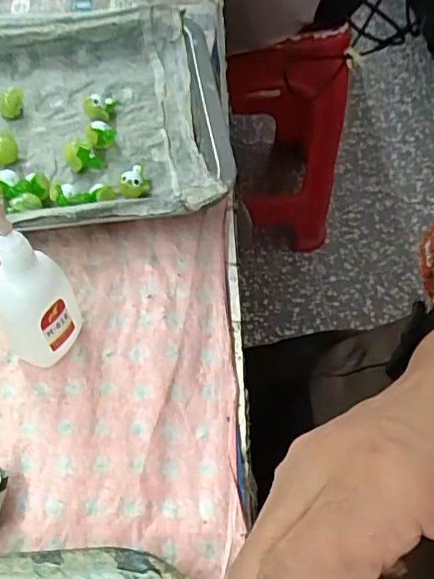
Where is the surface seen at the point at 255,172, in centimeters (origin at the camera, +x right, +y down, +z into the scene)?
(8.6, -27.4, 142.7)

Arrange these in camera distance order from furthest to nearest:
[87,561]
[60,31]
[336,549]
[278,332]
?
1. [278,332]
2. [60,31]
3. [87,561]
4. [336,549]

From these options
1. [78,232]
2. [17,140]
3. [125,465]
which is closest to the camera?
[125,465]

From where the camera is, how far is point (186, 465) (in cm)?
27.6

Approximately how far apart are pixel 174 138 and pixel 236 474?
245 millimetres

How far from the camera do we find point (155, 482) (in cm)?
26.6

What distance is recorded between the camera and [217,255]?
36.7 cm

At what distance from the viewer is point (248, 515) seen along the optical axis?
10.32 inches

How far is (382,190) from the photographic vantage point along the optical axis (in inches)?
54.46

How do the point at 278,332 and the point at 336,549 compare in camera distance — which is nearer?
the point at 336,549

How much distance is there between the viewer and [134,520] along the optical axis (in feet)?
0.823

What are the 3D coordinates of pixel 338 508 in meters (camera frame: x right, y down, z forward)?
(0.035, 0.064, 0.159)

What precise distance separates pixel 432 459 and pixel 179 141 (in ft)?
0.998

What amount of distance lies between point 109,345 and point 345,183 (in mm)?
1169

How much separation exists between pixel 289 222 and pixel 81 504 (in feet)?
3.502

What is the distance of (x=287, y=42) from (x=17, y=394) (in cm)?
81.3

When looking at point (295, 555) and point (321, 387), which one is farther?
point (321, 387)

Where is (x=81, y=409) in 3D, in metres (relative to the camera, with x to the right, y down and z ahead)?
(-0.073, 0.065, 0.286)

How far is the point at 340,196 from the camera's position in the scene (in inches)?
54.09

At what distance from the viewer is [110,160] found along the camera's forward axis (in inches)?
15.64

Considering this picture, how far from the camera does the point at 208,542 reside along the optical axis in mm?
247

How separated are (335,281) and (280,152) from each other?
361 mm
